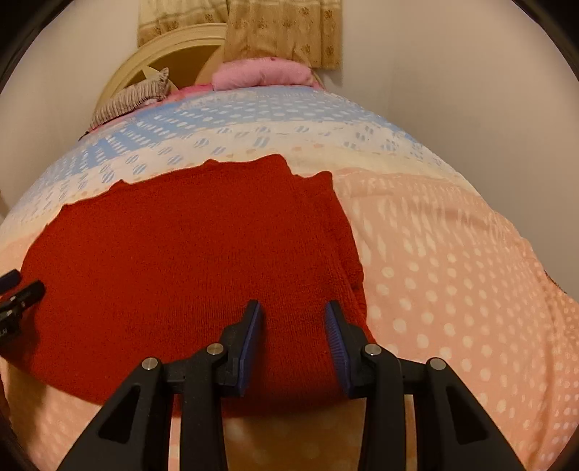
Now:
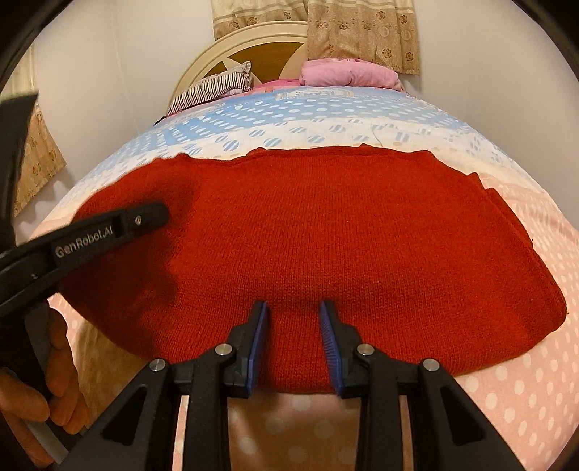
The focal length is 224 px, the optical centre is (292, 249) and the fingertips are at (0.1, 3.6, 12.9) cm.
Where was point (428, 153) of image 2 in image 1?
[274, 157]
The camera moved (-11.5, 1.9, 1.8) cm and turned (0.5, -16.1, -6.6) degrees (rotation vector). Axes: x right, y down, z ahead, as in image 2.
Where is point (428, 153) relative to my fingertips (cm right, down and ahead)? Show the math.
Match in image 1: (274, 157)
Lens distortion: too large to triangulate
Estimated depth ≈ 22.5 cm
Right of the camera ≈ 17.3 cm
Down from the camera ≈ -12.2 cm
From the fingertips = (right, down, depth) - fingertips = (17.3, -12.2, 22.5) - (0.1, 3.6, 12.9) = (17.2, -15.8, 9.6) cm
If I closed now, would that point be between the fingertips? no
